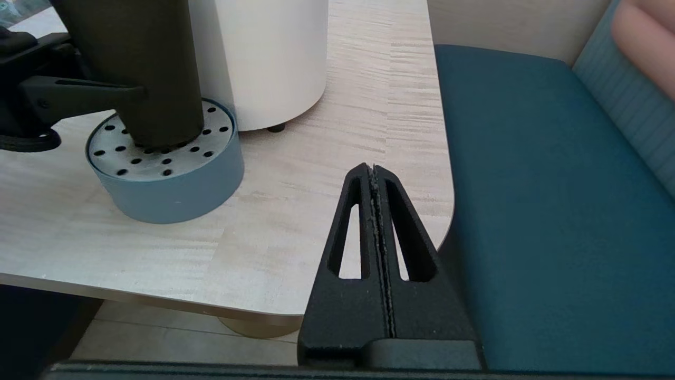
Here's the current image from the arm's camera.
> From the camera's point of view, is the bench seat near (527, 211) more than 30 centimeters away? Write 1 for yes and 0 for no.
1
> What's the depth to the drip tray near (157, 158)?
about 27.4 centimeters
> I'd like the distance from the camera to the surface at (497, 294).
about 53.0 centimeters
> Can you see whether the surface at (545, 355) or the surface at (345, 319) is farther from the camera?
the surface at (545, 355)
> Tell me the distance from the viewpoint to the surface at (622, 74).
about 90.0 centimeters
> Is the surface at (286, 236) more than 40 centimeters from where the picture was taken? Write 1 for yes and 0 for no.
0
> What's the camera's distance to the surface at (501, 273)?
about 55.6 centimeters
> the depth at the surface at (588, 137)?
about 80.2 centimeters
